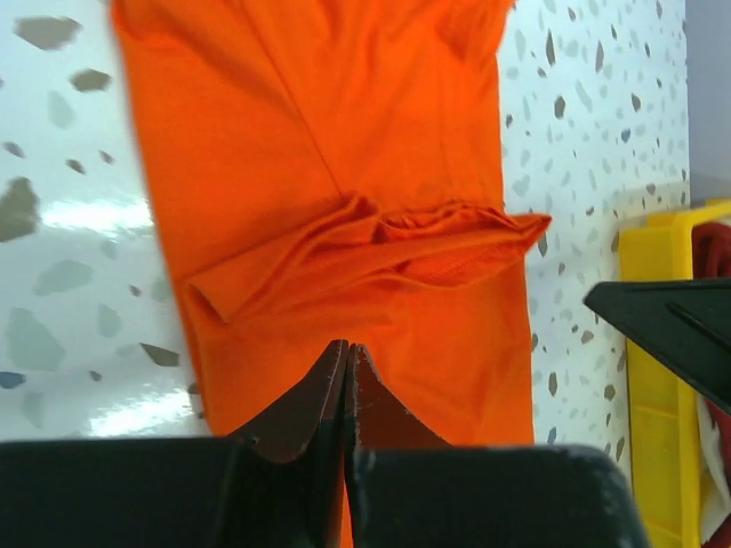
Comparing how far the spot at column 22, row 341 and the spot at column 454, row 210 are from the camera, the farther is the spot at column 454, row 210.
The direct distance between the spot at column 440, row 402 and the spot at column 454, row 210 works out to 12 centimetres.
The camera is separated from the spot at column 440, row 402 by 27 centimetres.
